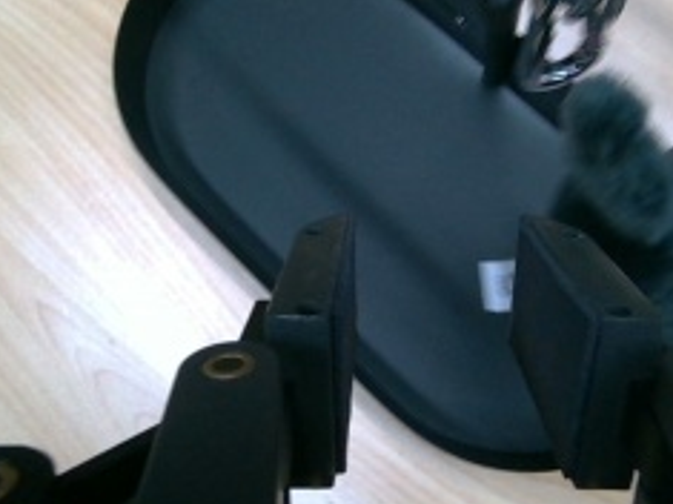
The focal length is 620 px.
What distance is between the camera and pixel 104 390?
307 millimetres

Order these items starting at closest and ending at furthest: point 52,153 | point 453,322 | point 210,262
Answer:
point 453,322 → point 210,262 → point 52,153

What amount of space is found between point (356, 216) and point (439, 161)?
0.152 ft

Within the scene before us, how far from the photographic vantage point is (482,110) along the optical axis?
286 mm

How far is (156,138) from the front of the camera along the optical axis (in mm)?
315

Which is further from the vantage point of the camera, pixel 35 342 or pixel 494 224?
pixel 35 342

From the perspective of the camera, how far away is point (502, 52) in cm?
26.3

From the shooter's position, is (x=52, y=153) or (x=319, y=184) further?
(x=52, y=153)

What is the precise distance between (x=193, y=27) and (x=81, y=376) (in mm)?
181

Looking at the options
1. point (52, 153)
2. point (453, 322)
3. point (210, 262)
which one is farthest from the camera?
point (52, 153)

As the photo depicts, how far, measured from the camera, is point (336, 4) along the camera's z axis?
1.001 feet

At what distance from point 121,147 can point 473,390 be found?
8.21 inches

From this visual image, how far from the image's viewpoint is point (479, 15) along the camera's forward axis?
0.286 m

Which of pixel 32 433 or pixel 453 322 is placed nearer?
pixel 453 322

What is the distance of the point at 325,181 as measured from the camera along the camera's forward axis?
29.7 cm

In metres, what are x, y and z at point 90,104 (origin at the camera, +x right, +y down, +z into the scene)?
(-0.124, -0.075, 0.326)

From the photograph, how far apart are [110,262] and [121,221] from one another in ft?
0.067

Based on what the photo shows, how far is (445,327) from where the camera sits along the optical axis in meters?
0.279

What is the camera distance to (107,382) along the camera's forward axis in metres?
0.307

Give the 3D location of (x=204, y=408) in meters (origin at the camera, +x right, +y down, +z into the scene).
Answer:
(-0.013, 0.016, 0.066)

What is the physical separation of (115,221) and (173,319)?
0.188ft

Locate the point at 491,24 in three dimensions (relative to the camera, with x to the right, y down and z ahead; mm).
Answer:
(62, -91, 244)

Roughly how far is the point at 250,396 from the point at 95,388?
10.54 inches
